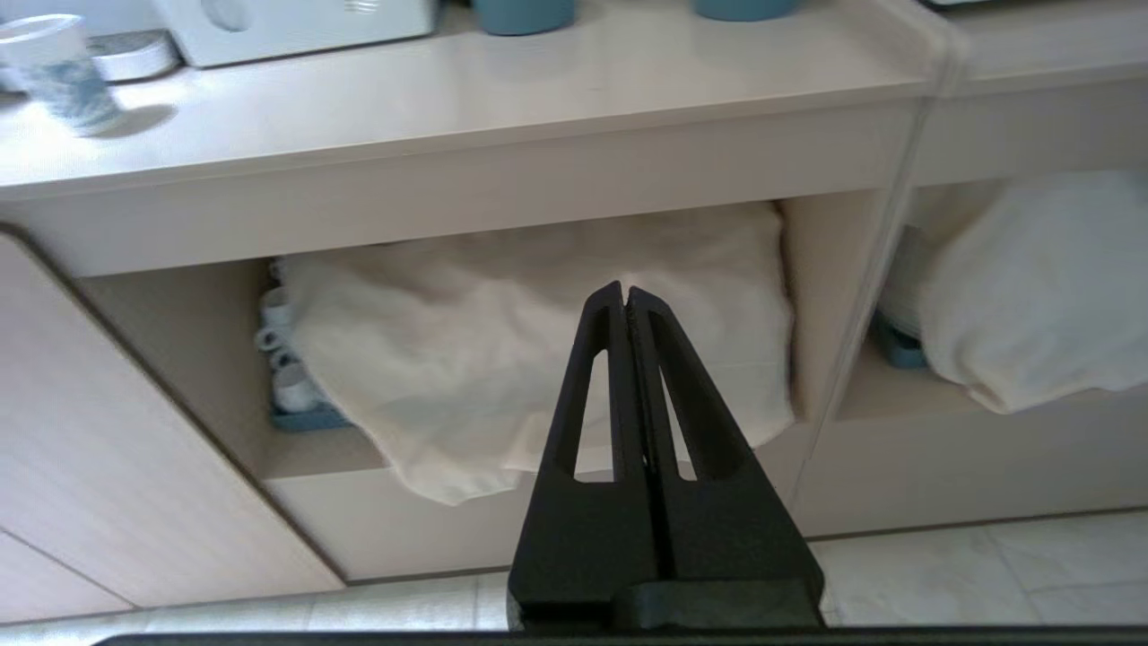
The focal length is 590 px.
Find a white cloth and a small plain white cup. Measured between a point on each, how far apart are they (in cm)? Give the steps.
White cloth: pixel (436, 319), depth ≈ 79.6 cm
Small plain white cup: pixel (297, 391), depth ≈ 85.9 cm
Difference in the image plane ≈ 24.4 cm
Depth difference = 85.9 - 79.6 = 6.3 cm
Total distance = √(difference in the image plane² + depth difference²) = √(24.4² + 6.3²) = 25.2 cm
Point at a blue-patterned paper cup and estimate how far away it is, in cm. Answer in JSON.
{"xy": [41, 41], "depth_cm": 49.4}
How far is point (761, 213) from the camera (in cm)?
80.8
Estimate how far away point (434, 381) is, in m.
0.82
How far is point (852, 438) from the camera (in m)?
0.85
